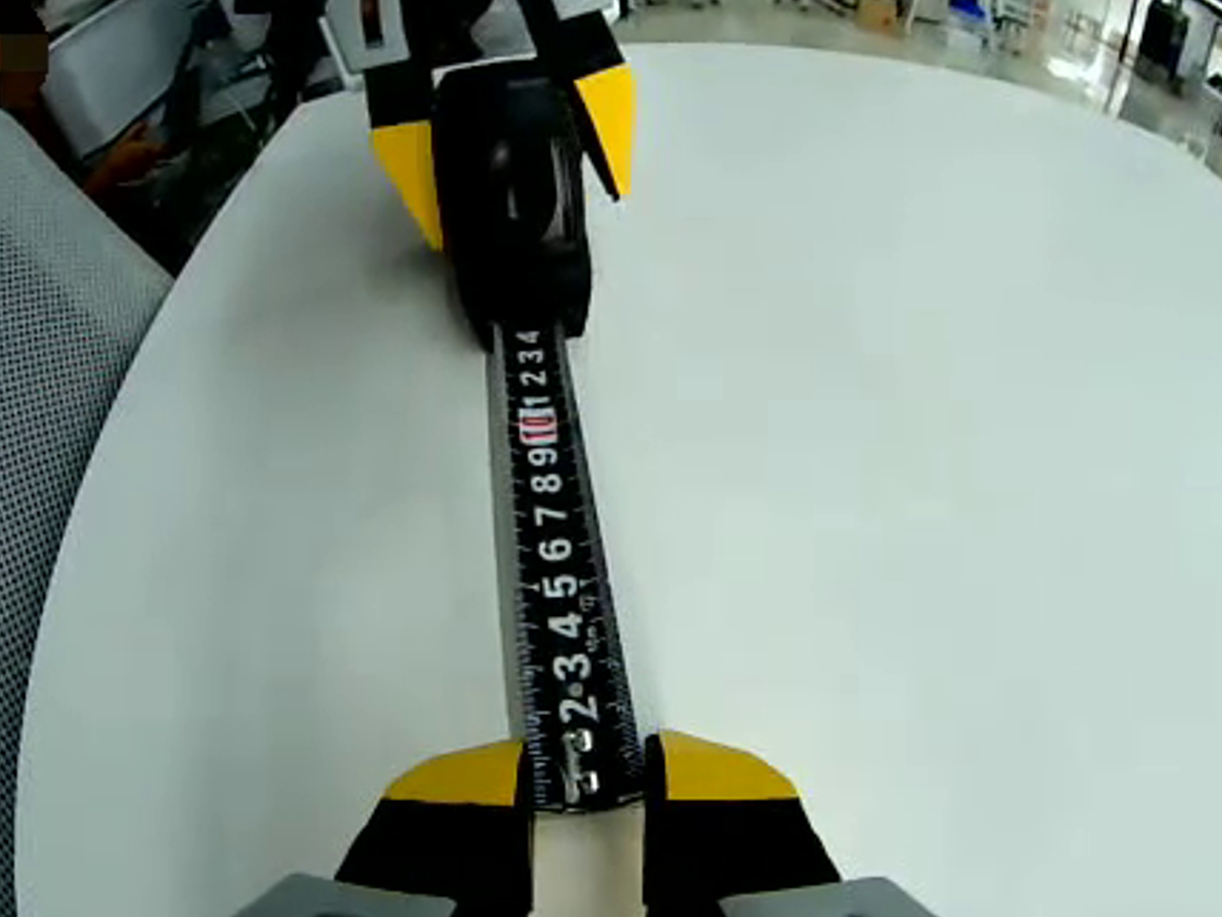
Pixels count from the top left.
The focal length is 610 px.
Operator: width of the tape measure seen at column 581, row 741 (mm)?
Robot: 24 mm
